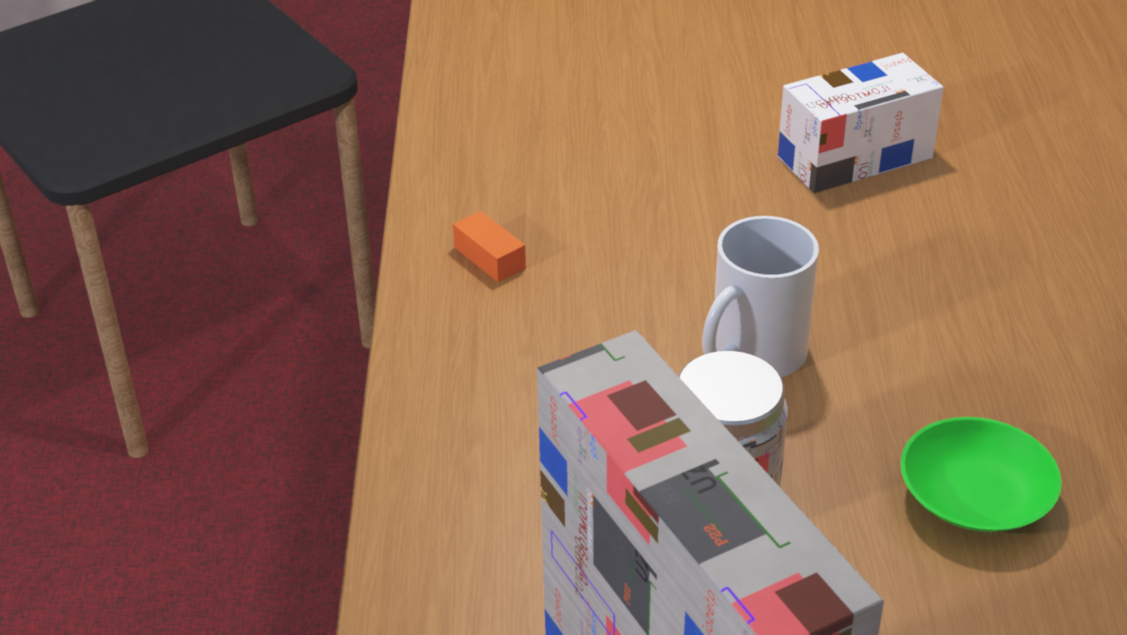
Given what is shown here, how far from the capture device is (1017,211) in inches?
56.57

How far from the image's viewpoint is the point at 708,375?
3.654ft

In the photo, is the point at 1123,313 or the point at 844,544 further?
the point at 1123,313

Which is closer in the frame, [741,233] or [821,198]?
[741,233]

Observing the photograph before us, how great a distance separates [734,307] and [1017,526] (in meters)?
0.259

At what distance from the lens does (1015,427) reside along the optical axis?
1202mm

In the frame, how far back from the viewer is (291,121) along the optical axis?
7.144 feet

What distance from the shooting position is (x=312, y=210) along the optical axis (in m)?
2.768

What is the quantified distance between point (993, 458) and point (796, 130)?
0.380 m

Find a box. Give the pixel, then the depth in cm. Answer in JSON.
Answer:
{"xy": [859, 122], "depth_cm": 143.2}

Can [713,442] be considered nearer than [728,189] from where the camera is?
Yes

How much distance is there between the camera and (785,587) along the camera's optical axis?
2.306 feet

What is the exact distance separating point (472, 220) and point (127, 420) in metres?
1.052

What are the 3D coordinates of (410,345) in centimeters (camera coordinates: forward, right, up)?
(131.4, -11.9, -2.2)

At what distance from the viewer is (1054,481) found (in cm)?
116.4

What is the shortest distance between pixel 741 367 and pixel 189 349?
1543mm

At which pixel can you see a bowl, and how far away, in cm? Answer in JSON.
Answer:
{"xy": [980, 474], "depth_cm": 119.3}

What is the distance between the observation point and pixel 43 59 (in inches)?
89.14

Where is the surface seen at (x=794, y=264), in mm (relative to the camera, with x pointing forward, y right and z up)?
(1283, 177, 40)
